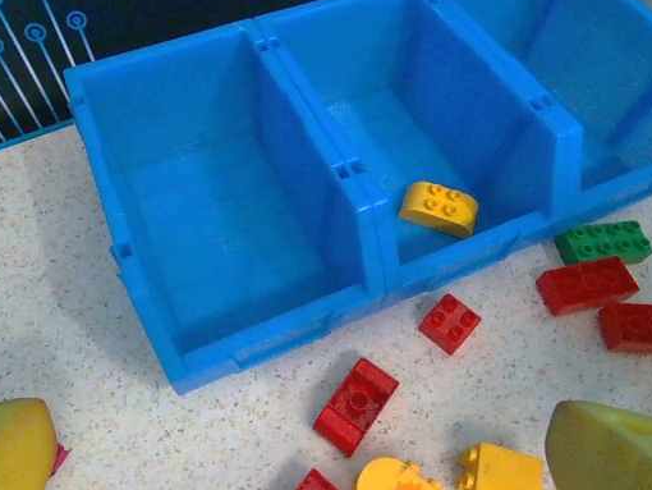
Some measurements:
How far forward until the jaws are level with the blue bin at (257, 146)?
About 40 cm

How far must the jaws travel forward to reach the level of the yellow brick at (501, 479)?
About 14 cm

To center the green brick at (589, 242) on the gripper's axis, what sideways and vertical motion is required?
Right: 24 cm, down: 11 cm

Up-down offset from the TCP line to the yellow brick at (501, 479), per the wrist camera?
Down: 19 cm

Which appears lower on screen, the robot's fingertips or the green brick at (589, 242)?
The robot's fingertips

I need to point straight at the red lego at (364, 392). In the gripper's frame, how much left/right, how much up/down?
Right: 5 cm, down: 18 cm

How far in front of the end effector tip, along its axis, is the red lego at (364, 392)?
About 20 cm

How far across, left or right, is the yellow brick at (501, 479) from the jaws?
Right: 12 cm

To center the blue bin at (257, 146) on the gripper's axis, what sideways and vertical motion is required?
Left: 4 cm, down: 6 cm

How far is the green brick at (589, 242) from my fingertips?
About 39 cm

